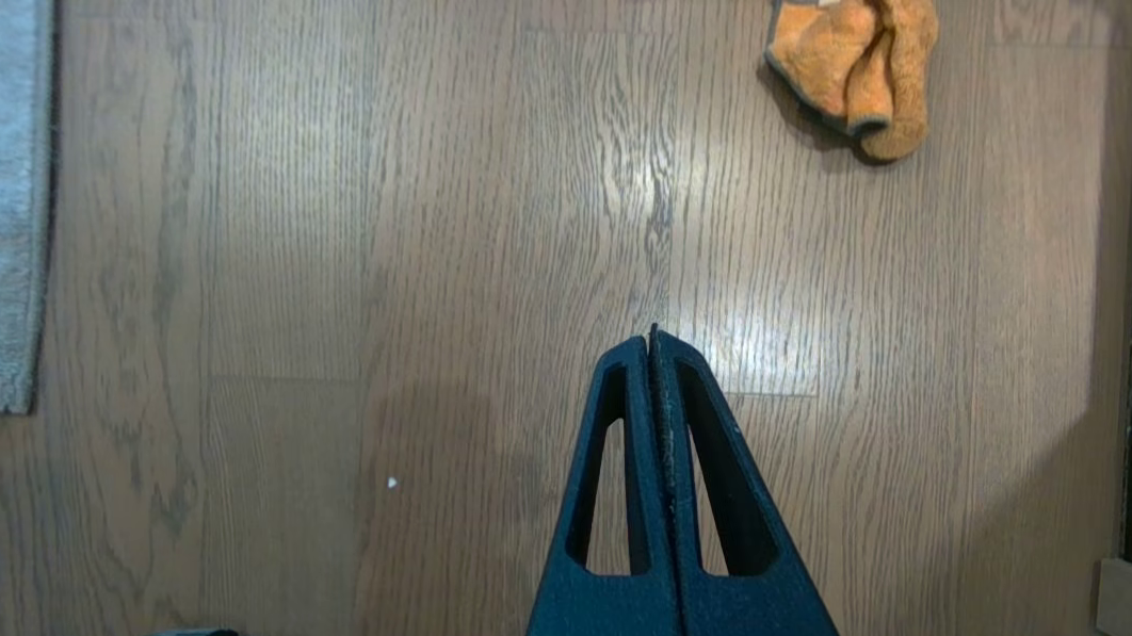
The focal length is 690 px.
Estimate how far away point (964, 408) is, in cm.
54.4
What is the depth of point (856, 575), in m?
0.555
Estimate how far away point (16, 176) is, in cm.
57.3
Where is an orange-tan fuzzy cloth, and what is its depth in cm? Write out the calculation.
Position in the image: (850, 46)
Edge pixels: (786, 79), (925, 79)
Apparent size = 925 - 786 = 139 px
Real size: about 10.3 cm
Distance = focal length * real size / apparent size = 690 * 10.3 / 139 = 51.1 cm
